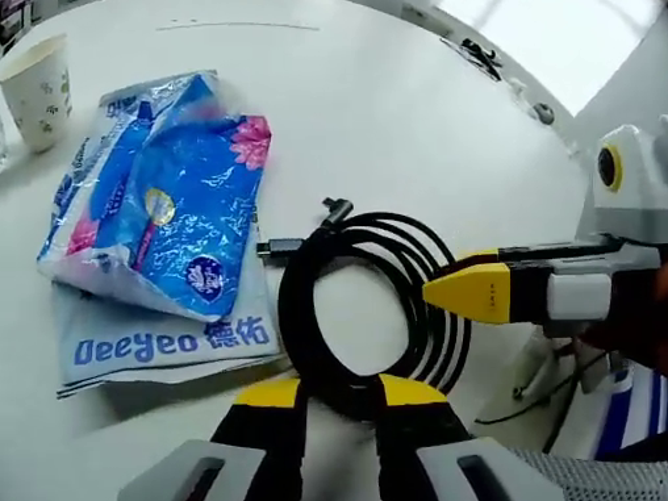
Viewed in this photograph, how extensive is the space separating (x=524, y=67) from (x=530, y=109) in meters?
1.103

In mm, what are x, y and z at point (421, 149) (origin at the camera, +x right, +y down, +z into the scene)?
(92, -108, 271)

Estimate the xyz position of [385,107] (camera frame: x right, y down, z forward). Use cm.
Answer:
(6.0, -17.0, 29.4)

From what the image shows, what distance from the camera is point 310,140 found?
212 millimetres

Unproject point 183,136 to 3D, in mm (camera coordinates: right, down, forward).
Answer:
(-88, -67, 135)

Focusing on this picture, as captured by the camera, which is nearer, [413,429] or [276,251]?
[413,429]

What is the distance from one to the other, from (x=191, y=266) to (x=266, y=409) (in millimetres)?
73

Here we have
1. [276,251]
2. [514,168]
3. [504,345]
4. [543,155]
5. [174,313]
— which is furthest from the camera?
[543,155]

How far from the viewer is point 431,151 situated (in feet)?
0.911

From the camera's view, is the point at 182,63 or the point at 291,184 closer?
the point at 291,184

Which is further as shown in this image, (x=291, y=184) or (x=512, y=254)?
(x=291, y=184)

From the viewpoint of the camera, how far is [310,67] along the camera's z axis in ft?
0.949

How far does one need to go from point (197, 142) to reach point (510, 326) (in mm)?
269

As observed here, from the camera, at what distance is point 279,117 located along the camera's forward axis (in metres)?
0.214

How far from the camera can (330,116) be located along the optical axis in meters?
0.241

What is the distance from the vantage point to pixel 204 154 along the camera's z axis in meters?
0.145

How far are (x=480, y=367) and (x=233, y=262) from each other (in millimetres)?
173

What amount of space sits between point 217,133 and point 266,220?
2.63 inches

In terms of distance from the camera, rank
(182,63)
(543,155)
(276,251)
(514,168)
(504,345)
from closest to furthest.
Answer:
(276,251) → (504,345) → (182,63) → (514,168) → (543,155)

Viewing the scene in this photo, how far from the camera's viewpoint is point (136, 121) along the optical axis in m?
0.131

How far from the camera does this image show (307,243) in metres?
0.143

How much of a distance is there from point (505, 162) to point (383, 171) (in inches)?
11.44

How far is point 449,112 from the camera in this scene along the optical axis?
376 mm
